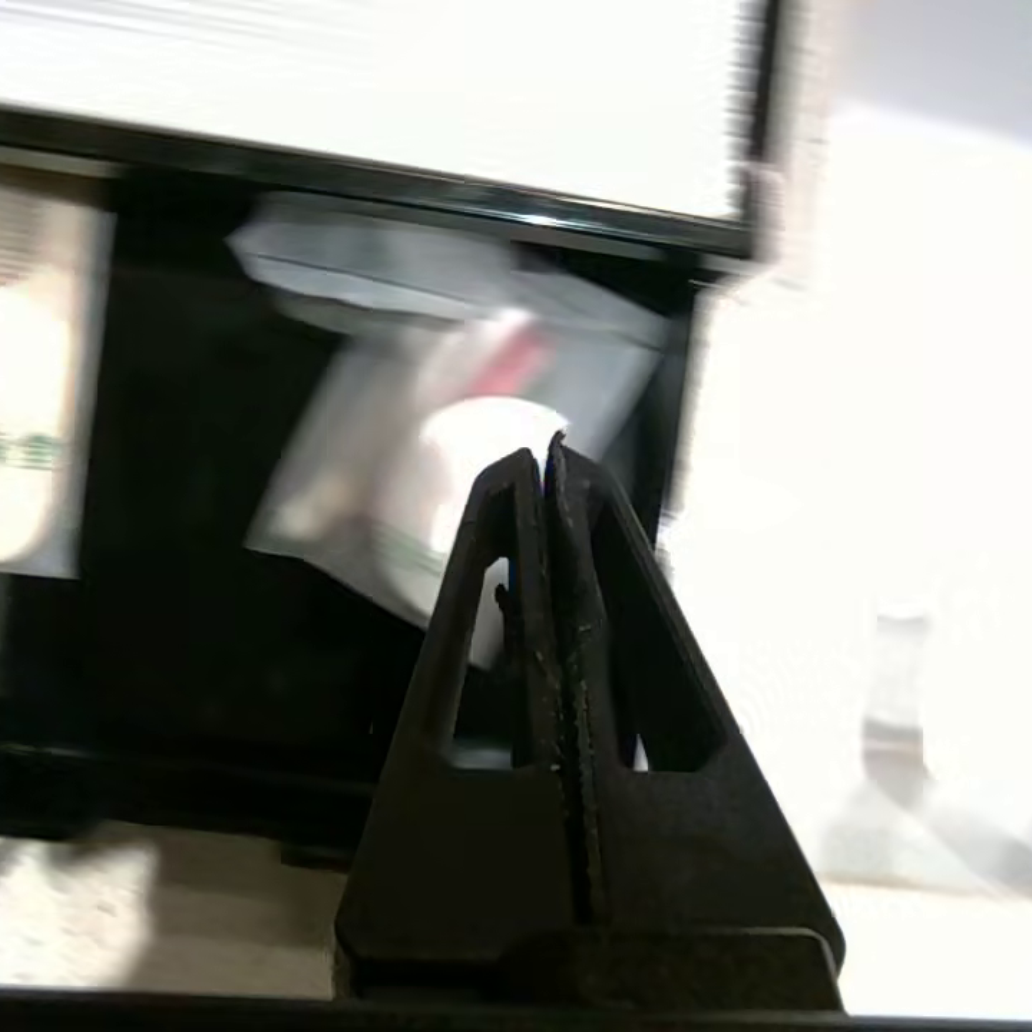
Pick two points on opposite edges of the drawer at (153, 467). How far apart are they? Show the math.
Physical size ≈ 15.5 cm
Edge pixels: (77, 833), (222, 143)
Apparent size = sqrt((222 - 77)^2 + (833 - 143)^2) = 705 px
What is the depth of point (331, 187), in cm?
18.5
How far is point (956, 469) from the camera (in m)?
0.416
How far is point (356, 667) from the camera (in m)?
0.243
